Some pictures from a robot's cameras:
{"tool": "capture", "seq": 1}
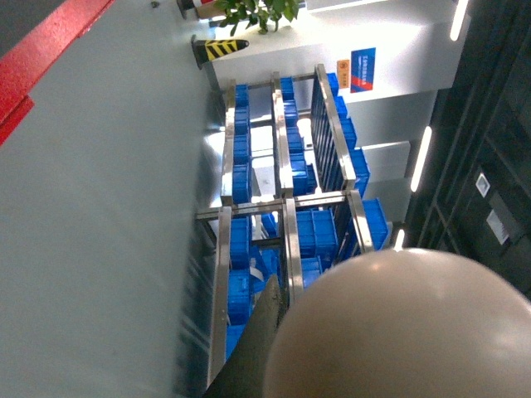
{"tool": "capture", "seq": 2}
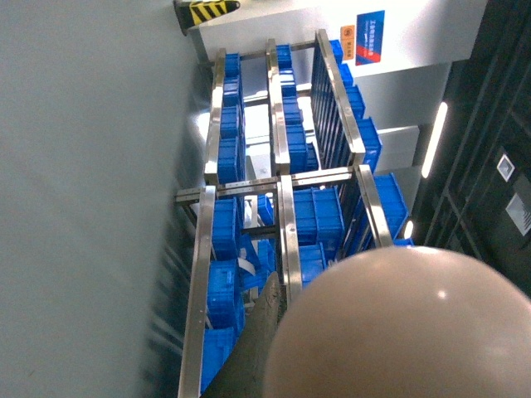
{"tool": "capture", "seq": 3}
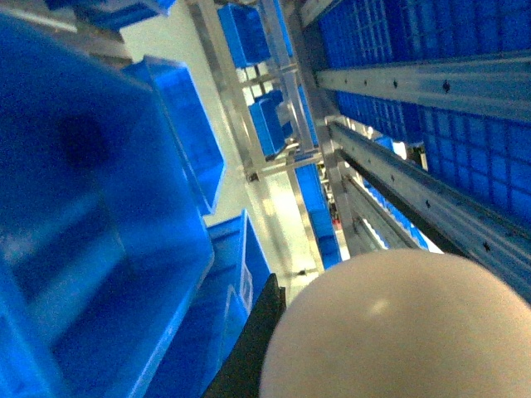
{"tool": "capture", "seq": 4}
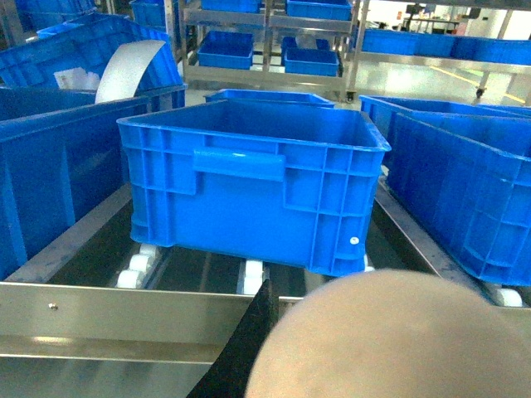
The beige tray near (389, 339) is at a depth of 65 millimetres.
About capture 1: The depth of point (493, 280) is 81 millimetres.
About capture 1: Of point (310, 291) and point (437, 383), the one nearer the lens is point (437, 383).
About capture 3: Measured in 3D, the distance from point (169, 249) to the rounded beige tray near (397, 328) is 588 millimetres.
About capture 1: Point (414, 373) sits 68 millimetres from the camera.
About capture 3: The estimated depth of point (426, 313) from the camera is 75 millimetres.
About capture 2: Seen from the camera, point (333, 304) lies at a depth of 78 millimetres.
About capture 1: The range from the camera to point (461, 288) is 77 millimetres.
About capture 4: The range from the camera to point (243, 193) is 401 millimetres.
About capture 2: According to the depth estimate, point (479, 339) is 65 millimetres from the camera.
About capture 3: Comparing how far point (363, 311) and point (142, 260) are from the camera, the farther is point (142, 260).
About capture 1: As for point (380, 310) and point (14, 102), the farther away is point (14, 102).
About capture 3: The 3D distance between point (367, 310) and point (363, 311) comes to 1 millimetre.
